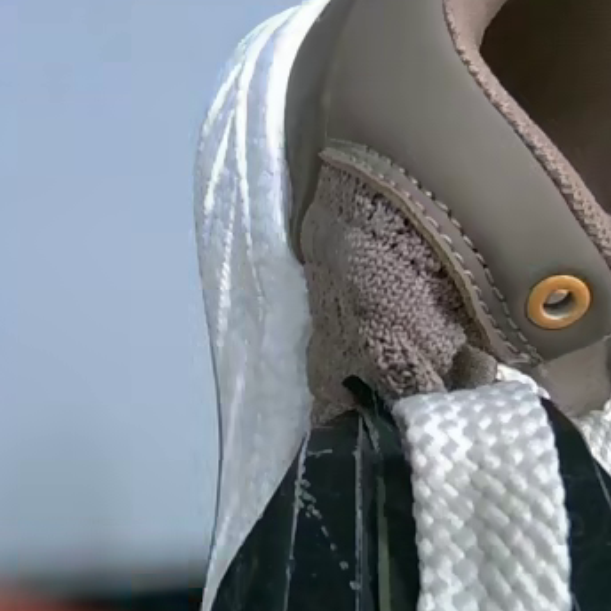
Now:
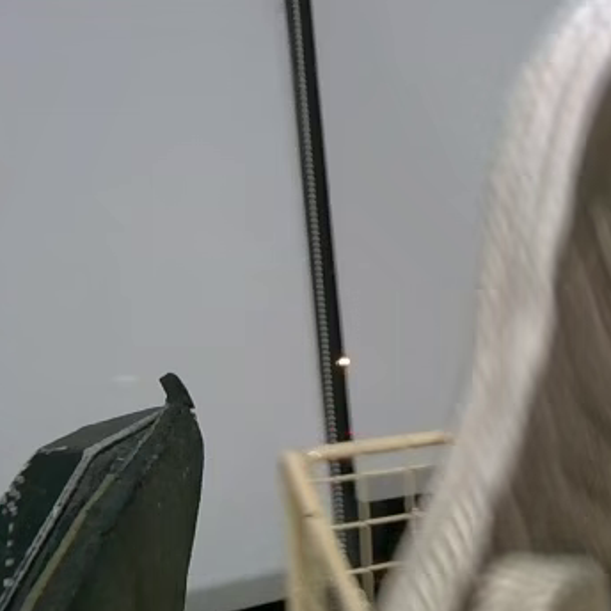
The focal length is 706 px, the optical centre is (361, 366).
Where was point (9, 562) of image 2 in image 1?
on the gripper
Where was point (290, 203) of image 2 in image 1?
hidden
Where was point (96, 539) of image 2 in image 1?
on the gripper
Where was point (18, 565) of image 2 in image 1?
on the gripper
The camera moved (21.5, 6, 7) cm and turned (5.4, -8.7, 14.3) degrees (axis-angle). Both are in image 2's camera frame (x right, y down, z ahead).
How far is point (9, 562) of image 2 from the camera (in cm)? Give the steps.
In image 1: it moves with the camera, so can't triangulate
Estimated depth ≈ 6.2 cm
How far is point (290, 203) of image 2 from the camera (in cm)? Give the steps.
In image 1: hidden, so can't triangulate
Estimated depth ≈ 63.7 cm
